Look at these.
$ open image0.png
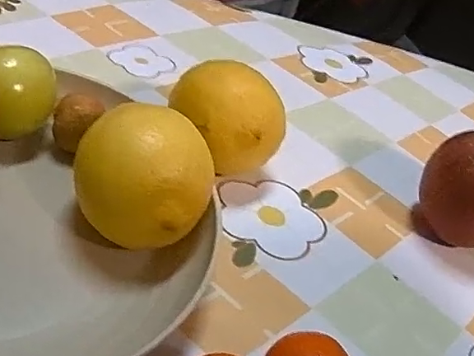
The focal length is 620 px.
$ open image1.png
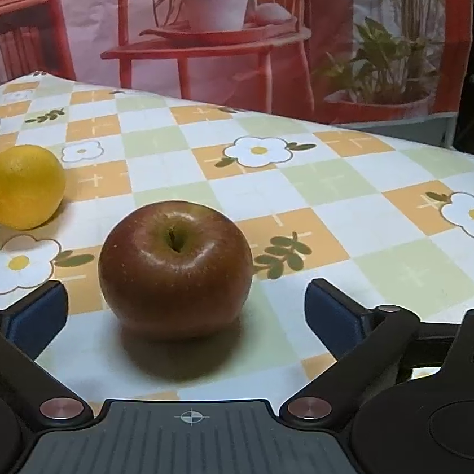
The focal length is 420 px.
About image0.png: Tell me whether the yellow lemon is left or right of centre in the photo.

left

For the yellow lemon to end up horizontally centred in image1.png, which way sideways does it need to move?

right

